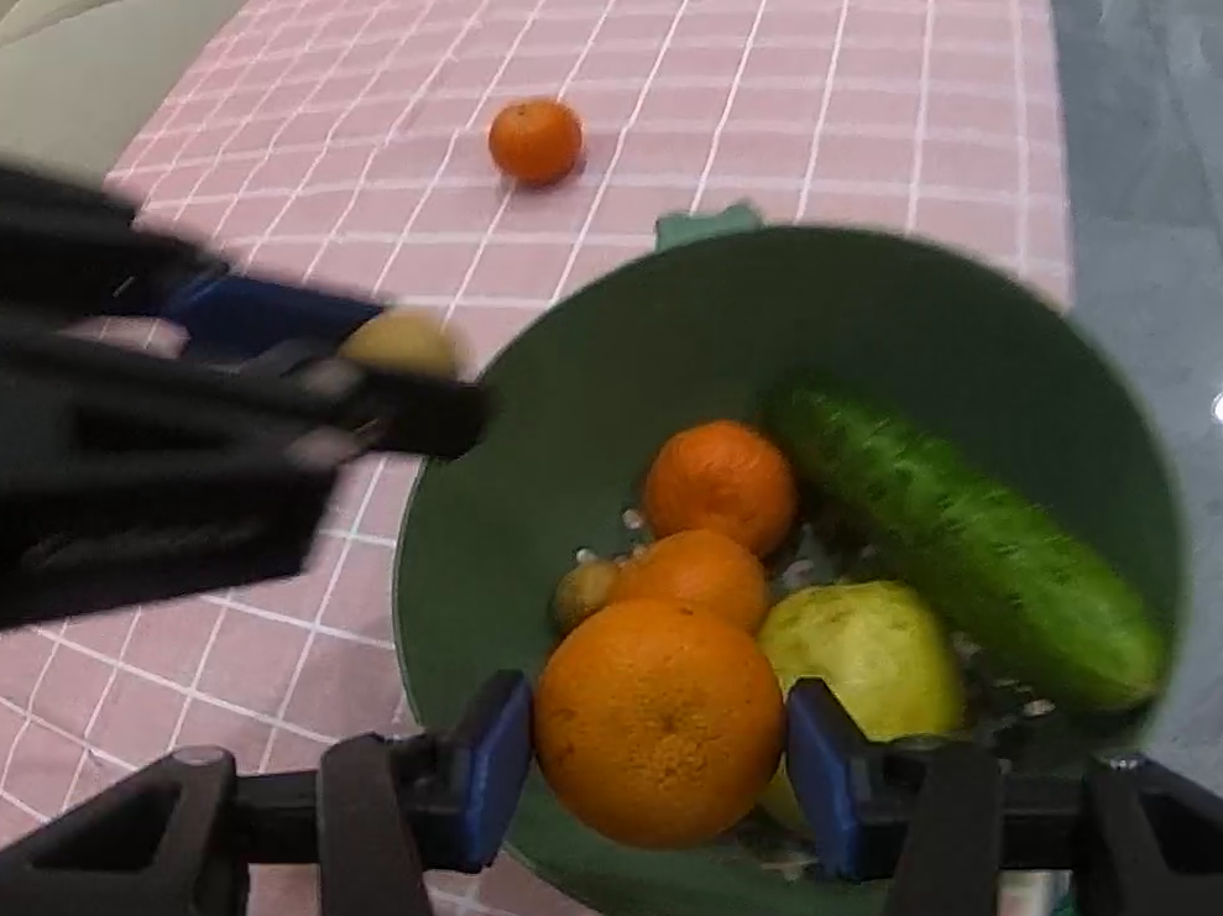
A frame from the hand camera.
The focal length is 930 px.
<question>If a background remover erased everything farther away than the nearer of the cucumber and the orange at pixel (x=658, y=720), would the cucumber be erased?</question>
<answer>yes</answer>
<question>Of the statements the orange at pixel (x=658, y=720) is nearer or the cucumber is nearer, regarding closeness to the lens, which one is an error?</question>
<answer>the cucumber is nearer</answer>
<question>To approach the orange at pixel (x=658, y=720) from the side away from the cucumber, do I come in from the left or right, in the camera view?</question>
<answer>left</answer>
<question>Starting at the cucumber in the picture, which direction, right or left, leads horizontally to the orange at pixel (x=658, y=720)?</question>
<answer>left</answer>
